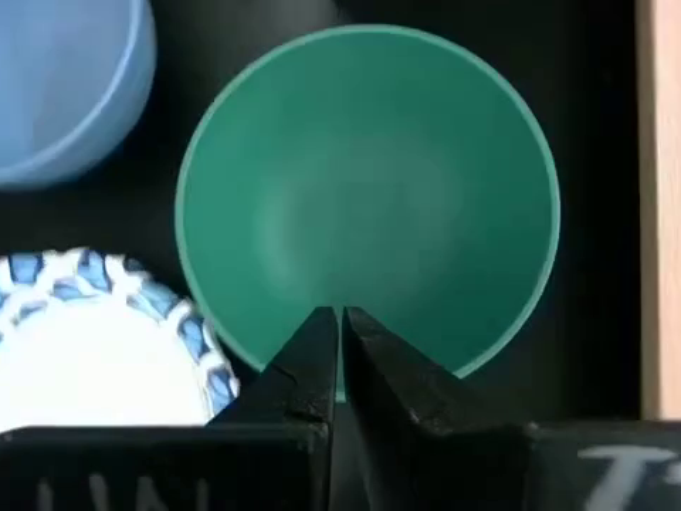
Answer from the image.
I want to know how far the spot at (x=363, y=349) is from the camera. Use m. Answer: 0.082 m
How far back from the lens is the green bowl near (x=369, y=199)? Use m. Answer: 0.245 m
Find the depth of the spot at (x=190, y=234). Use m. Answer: 0.187 m
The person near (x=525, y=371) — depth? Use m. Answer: Not found
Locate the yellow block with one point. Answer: Can't see any yellow block
